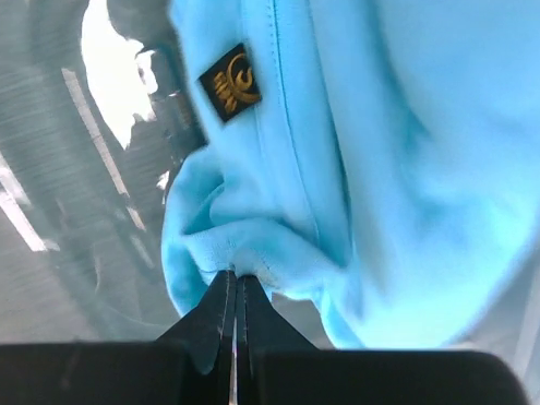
what is distance of the cloth at (390, 183) to the camera
A rough figure will do. Don't use digits.
thirteen centimetres
What's the length of the vector from the small dark label at (229, 83) to the cloth at (390, 183)? A rough figure will do. Don't use digits.
six centimetres
Checking: how far is the small dark label at (229, 83) from my camera right now? A rough figure will do. Don't use digits.
fourteen centimetres
